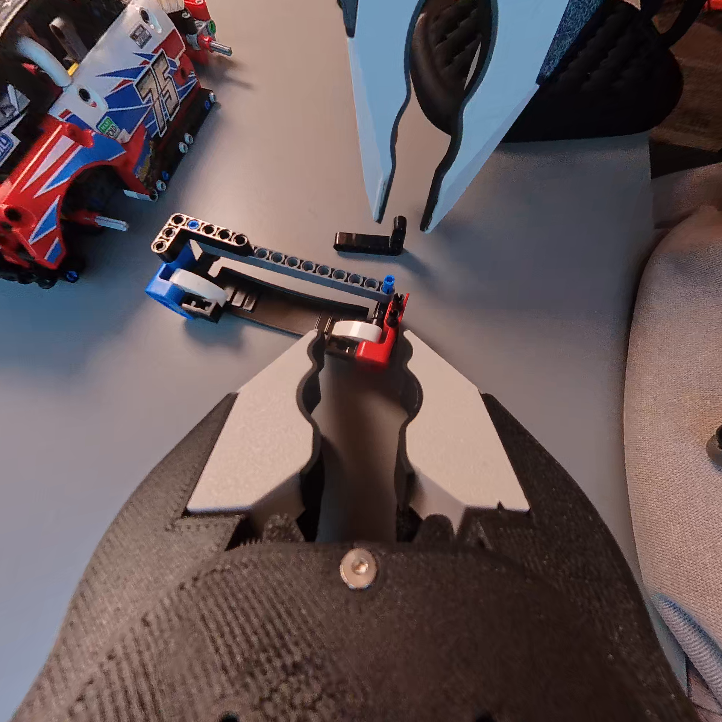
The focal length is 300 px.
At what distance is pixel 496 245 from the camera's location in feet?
0.600

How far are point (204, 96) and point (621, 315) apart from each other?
0.295 metres

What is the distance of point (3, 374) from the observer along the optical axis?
0.149 meters

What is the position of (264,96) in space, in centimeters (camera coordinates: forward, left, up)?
(21.4, 6.8, 18.6)

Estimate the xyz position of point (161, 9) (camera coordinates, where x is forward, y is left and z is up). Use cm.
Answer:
(17.1, 11.2, 19.8)

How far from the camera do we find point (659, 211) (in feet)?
0.657

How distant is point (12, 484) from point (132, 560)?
141mm

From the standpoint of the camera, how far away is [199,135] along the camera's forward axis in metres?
0.202

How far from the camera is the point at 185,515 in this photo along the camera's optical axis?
0.062m

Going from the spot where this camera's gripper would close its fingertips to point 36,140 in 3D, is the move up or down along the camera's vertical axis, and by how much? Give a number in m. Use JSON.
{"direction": "up", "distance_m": 0.084}

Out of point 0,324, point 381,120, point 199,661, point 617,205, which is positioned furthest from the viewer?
point 617,205

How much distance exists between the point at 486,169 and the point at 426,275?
0.304 feet

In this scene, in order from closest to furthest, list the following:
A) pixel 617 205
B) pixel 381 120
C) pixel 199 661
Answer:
pixel 199 661 → pixel 381 120 → pixel 617 205

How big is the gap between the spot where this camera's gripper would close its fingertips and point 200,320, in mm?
87

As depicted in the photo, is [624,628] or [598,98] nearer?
[624,628]

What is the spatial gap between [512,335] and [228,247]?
0.152 metres

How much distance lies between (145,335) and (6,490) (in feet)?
0.285

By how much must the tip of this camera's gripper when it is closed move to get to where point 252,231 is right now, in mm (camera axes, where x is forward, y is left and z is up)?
(28, 65, 63)

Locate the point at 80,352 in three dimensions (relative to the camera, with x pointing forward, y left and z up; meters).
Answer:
(0.154, 0.143, 0.004)

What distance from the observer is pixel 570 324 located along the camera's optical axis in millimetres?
169

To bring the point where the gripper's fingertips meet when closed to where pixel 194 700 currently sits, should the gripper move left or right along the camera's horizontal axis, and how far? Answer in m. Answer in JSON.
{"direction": "left", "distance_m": 0.021}

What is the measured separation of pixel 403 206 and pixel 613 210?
0.443 feet

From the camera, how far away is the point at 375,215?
0.149 metres

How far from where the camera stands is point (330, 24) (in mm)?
240

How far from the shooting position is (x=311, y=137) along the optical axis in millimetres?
204

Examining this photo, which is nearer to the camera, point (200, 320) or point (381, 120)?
point (381, 120)

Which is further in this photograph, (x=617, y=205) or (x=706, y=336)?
(x=617, y=205)
